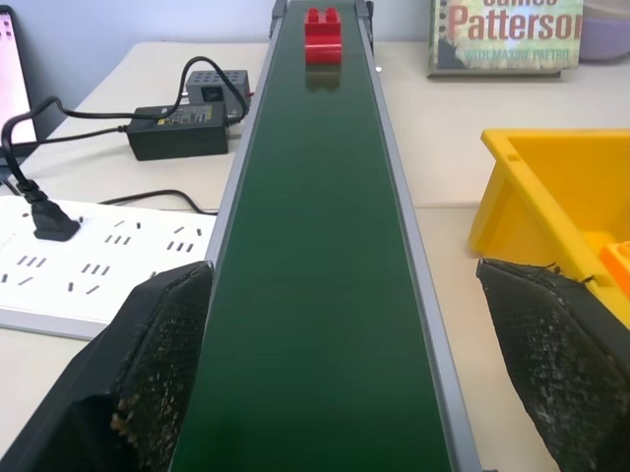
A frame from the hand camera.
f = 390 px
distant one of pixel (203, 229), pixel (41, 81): pixel (41, 81)
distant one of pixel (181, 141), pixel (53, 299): pixel (181, 141)
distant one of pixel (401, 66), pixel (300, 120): pixel (401, 66)
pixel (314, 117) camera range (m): 0.26
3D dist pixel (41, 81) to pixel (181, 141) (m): 0.52
